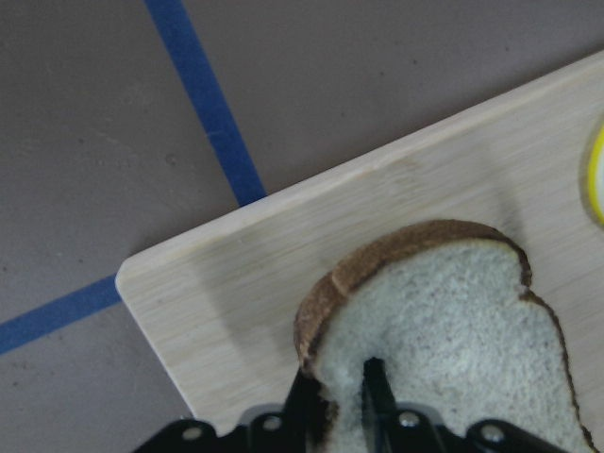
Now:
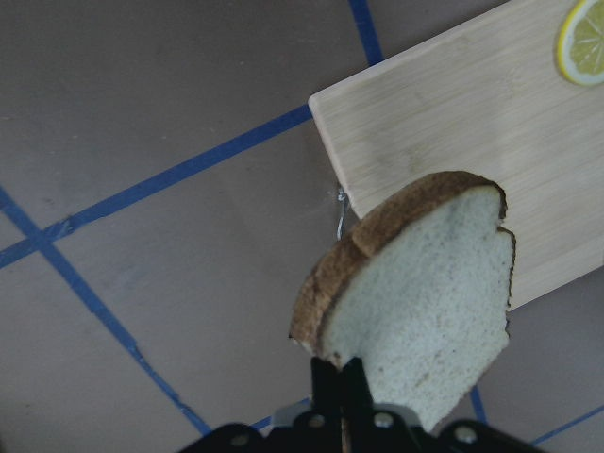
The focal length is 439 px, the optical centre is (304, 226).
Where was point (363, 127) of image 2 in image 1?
[221, 321]
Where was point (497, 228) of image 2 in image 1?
moved
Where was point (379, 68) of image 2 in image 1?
[247, 214]
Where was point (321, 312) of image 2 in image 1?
moved
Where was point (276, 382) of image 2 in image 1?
out of view
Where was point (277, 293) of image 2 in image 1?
out of view
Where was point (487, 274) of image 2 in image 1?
moved
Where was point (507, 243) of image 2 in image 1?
moved
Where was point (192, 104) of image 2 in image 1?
out of view
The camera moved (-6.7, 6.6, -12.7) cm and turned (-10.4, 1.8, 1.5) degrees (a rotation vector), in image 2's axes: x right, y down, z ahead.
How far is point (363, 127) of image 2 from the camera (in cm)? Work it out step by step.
Match in image 1: (221, 321)
Lens distortion: small
Without the rotation = (221, 321) rotated by (10.4, -1.8, -1.5) degrees = (210, 242)
Shift in x = 210 − 363 = -153 px
Pixels from centre = 210 − 304 = -94 px
Depth = (focal length × move right − pixels from centre × move ahead) ÷ shift = (439 × (-6.7) − (-94) × (-12.7)) ÷ (-153) = (-2941.3 − 1193.8) ÷ (-153) = -4135.1 ÷ (-153) = 27.0 cm
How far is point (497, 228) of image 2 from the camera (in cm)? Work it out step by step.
Match in image 1: it moved, so can't triangulate
Depth ≈ 17.3 cm
